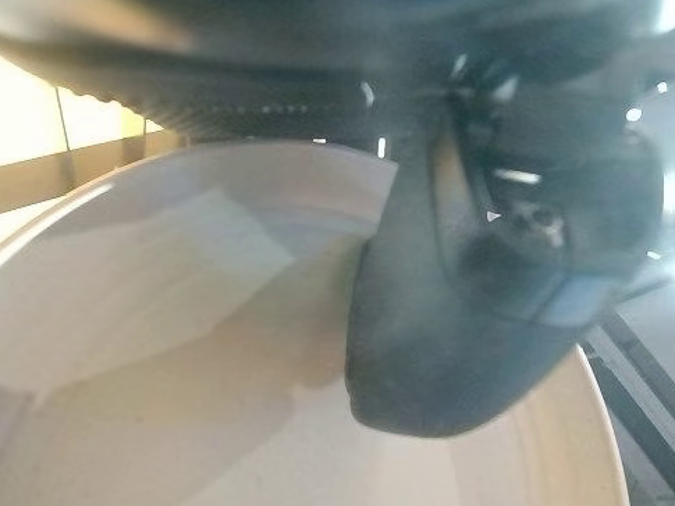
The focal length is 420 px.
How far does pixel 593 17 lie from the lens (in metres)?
0.04

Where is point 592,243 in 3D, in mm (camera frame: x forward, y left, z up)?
(39, -23, 1)

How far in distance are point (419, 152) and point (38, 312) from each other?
0.05m

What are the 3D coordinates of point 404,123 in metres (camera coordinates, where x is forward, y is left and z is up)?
(0.054, -0.009, 0.017)

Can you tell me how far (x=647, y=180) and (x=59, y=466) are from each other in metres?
0.07

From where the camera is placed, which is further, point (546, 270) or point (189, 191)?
point (189, 191)

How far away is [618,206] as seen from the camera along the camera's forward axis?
0.130 ft

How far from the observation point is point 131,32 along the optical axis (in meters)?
0.05

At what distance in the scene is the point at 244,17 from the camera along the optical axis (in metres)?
0.04

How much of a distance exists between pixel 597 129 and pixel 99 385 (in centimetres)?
6.7

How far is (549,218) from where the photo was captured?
3.8 cm

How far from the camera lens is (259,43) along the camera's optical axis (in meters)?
0.05

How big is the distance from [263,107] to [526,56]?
32 millimetres

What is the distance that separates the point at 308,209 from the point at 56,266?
34mm

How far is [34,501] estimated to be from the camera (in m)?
0.05

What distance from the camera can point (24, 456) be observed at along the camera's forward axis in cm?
5.1

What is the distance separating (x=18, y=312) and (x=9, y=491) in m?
0.02

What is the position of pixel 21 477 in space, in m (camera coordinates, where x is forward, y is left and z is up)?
(0.050, 0.037, -0.027)

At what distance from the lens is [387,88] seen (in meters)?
0.05
